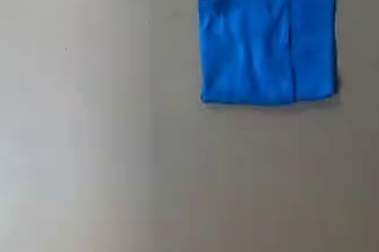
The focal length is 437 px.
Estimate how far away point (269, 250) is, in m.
0.606
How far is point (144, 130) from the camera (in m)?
0.588
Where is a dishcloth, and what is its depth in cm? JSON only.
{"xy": [269, 46], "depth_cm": 55.4}
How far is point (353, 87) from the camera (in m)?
0.565
